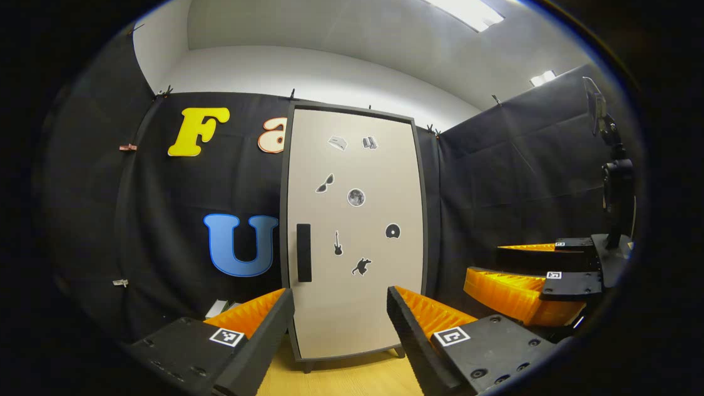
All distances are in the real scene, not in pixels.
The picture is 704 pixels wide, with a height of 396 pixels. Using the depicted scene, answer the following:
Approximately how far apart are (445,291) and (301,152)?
4.307ft

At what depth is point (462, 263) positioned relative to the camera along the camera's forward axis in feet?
3.567

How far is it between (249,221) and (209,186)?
26.4 centimetres

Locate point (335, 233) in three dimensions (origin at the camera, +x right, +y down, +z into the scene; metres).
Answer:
(-0.039, 0.094, 0.465)

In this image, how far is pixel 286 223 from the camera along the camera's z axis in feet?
1.430

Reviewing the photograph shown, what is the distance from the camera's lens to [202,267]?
2.140 feet

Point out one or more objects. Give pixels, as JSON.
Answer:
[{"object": "yellow wooden table", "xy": [341, 386]}]

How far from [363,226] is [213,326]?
0.432 metres

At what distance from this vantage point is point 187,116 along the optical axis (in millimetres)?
707

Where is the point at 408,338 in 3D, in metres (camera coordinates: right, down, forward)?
(0.035, 0.093, 0.087)

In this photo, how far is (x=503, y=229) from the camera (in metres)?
0.897

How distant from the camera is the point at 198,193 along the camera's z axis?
0.707 m

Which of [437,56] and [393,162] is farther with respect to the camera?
[437,56]

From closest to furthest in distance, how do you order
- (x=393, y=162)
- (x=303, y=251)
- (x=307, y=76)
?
1. (x=303, y=251)
2. (x=393, y=162)
3. (x=307, y=76)

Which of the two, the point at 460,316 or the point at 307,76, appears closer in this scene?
the point at 460,316

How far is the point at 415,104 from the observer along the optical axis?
1.665 metres

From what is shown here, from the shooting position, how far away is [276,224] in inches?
33.24

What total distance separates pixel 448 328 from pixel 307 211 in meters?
0.410
